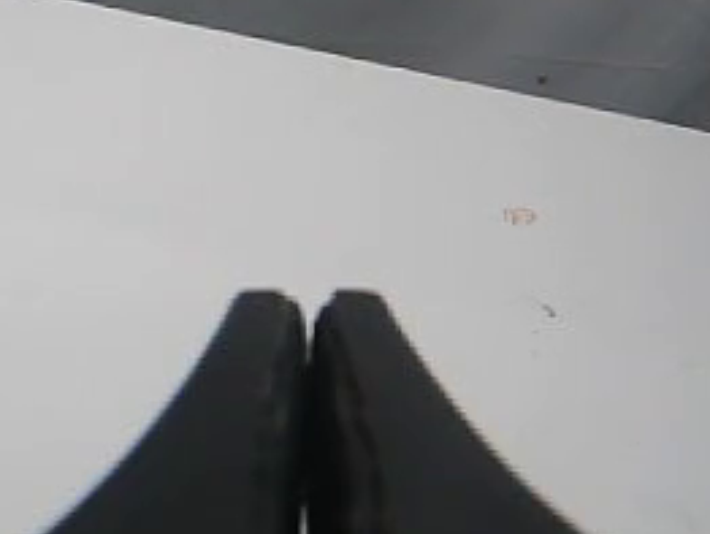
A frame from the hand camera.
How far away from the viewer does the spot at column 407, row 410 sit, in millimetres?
~96 mm
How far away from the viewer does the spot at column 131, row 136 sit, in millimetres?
~600 mm
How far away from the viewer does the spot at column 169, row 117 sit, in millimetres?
~621 mm
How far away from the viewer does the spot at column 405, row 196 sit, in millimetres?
~596 mm
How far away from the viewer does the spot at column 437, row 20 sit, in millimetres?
~1043 mm
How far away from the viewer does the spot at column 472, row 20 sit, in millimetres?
~1038 mm
